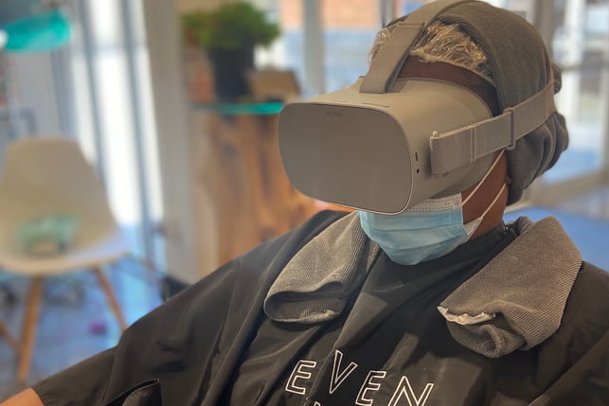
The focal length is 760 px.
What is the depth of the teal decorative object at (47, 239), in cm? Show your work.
Edge pixels: (16, 233), (77, 233)
Real size ≈ 23.2 cm
Apparent size = 77 - 16 = 61 px
Depth = focal length · real size / apparent size = 760 · 23.2 / 61 = 289.0 cm
